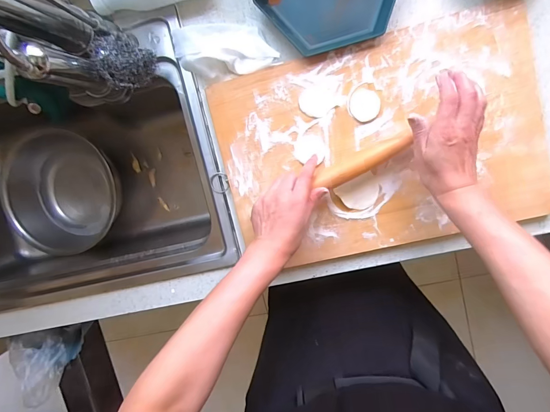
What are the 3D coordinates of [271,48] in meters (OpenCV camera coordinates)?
(-0.005, -0.241, 0.508)

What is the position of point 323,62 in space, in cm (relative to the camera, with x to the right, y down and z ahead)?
(7.2, -21.4, 49.5)

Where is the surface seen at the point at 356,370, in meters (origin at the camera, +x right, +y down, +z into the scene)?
(0.097, 0.195, 0.396)

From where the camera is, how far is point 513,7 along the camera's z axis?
45.8 centimetres

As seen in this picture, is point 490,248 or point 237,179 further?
point 237,179

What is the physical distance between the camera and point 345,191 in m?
0.515

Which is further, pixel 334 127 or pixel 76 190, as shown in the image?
pixel 76 190

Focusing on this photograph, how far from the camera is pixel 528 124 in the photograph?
0.477m

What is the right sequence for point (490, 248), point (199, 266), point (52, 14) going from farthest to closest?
point (199, 266), point (52, 14), point (490, 248)

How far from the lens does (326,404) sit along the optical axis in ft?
1.033

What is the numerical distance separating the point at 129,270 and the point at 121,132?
35.4 centimetres

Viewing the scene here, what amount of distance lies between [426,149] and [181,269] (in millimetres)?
436

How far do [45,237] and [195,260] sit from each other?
45.2 cm

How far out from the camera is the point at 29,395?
65.3 cm

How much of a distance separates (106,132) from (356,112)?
58.9 centimetres

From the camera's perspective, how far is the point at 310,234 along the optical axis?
20.90 inches

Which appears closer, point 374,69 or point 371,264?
point 374,69

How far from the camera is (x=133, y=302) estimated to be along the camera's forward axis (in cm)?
60.9

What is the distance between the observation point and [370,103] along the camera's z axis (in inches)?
19.46

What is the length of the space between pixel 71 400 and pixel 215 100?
1.696m

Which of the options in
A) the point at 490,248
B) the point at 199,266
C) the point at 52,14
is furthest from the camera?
the point at 199,266

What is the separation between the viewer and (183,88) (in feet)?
1.766

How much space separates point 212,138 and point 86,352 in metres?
1.427
